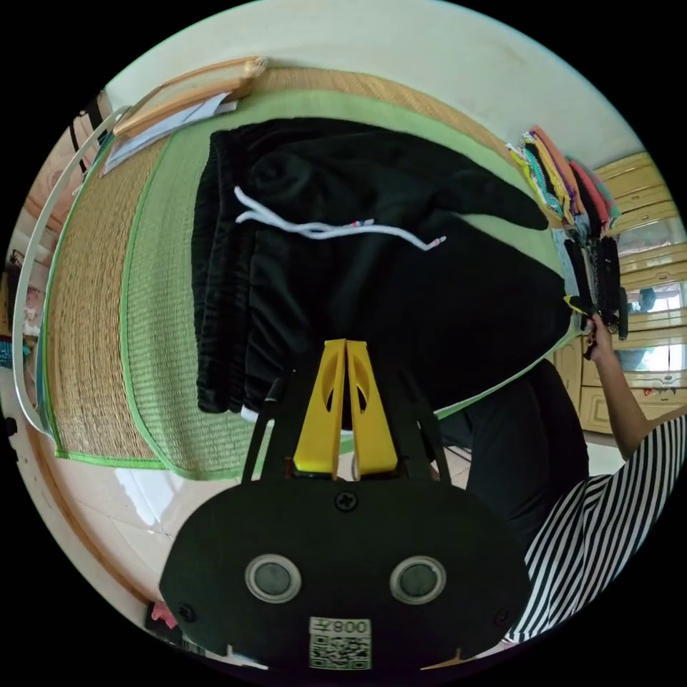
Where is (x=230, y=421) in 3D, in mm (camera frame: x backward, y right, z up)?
(-203, -136, -83)

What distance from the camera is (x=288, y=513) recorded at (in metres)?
0.04

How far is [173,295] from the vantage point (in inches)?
7.40

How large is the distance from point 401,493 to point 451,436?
46.6 centimetres

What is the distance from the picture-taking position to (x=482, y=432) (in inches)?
12.59

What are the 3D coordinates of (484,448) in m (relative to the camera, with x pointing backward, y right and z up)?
(-0.296, 0.256, -0.182)

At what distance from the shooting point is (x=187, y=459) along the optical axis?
0.18 metres

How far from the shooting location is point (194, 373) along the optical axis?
194 millimetres

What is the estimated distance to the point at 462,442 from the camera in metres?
0.39

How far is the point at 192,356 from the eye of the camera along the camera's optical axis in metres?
0.20

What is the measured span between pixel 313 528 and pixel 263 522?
0.01 metres

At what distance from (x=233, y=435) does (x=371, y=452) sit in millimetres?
207

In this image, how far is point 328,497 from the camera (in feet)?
0.16

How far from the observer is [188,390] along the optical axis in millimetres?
190

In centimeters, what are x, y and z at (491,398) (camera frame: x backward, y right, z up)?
(-33.2, 28.5, -9.7)
